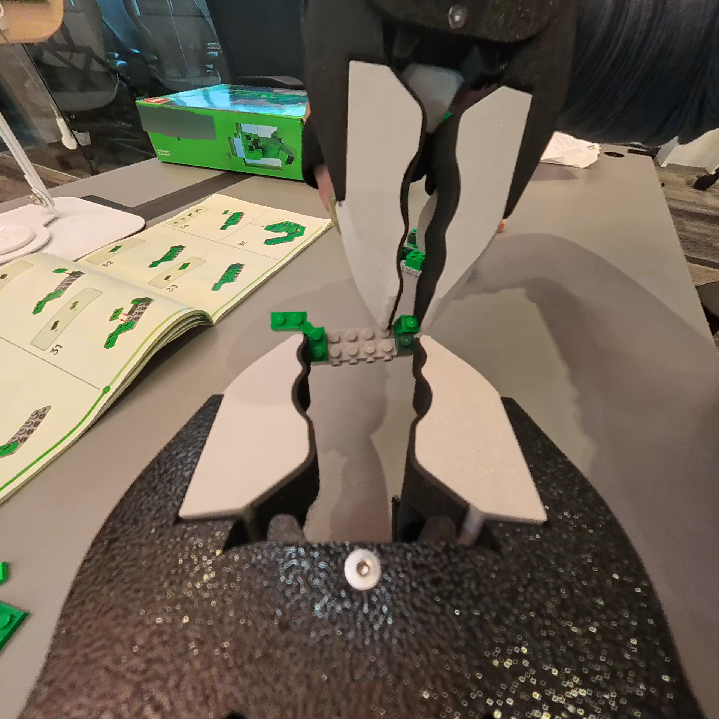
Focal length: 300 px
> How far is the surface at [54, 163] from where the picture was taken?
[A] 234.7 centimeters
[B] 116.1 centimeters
A
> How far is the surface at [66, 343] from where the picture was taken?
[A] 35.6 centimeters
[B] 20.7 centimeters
B
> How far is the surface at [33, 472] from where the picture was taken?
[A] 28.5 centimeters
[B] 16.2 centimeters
B
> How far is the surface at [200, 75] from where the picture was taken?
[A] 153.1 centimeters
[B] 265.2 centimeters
B
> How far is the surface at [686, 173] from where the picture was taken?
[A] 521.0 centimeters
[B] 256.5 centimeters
B
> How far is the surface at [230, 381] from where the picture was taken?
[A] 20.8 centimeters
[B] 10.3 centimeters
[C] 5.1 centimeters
A
